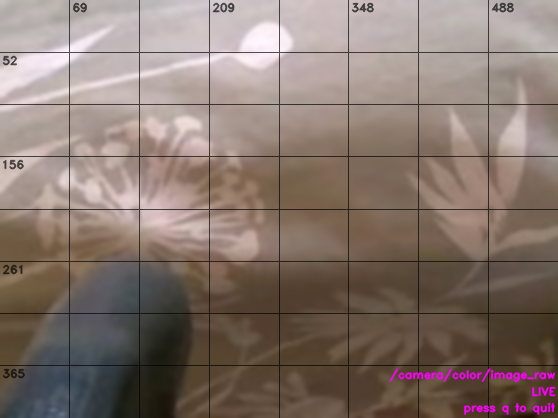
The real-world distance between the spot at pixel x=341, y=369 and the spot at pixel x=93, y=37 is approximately 19.1 centimeters.
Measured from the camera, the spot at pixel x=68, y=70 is 33.5 centimeters away.
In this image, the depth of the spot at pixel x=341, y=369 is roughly 40.2 centimeters.
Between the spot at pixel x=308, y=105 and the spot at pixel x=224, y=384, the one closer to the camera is the spot at pixel x=308, y=105.
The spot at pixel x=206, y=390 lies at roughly 40.6 centimeters from the camera.
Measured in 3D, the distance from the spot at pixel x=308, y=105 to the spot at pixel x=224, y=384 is 16.2 centimeters.
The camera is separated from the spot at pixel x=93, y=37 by 33.8 centimeters.
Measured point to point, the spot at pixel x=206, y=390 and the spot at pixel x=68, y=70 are 16.7 centimeters apart.
